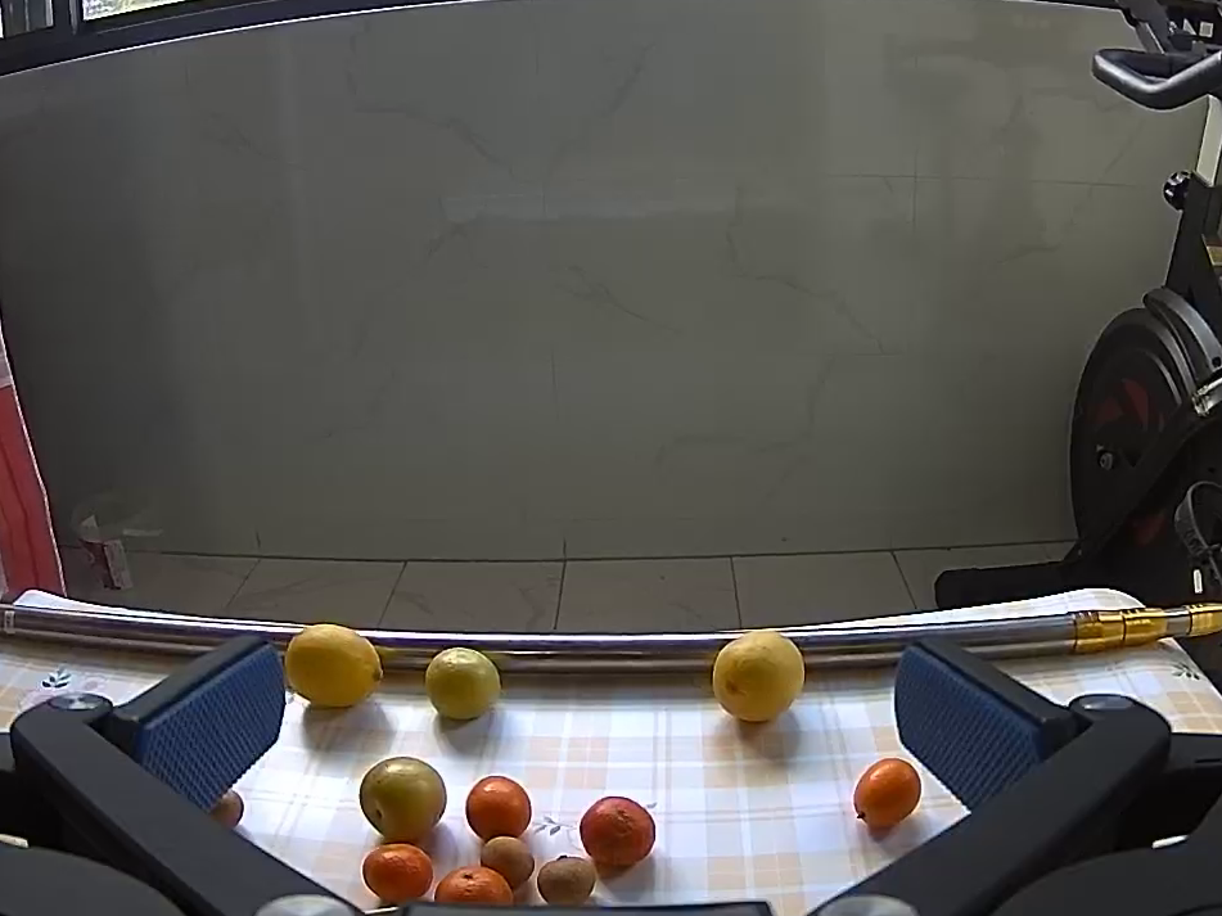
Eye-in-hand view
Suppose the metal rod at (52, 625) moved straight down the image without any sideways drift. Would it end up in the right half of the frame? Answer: no
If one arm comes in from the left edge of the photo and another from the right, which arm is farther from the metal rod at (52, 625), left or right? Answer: right
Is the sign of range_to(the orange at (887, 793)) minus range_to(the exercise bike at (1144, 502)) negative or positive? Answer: negative
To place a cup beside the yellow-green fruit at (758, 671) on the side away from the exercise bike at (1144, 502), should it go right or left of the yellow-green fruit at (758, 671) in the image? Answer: left
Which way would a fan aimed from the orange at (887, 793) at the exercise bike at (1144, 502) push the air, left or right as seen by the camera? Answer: right
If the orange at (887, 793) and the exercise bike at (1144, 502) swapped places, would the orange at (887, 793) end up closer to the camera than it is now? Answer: no
